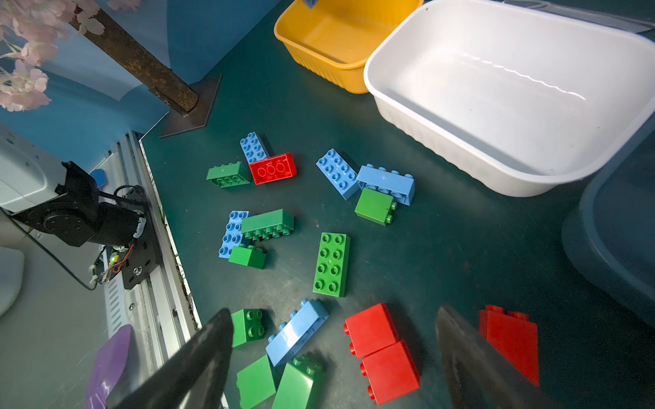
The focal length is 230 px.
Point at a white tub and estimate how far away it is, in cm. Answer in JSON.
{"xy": [519, 90], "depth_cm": 27.8}
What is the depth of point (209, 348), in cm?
7.9
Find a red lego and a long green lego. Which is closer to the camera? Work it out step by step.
Red lego: at (271, 169), depth ~ 35.1 cm
Long green lego: at (335, 242), depth ~ 26.4 cm
Comparison: 26.4 < 35.1
Closer: long green lego
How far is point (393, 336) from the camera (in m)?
0.202
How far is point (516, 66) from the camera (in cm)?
28.4
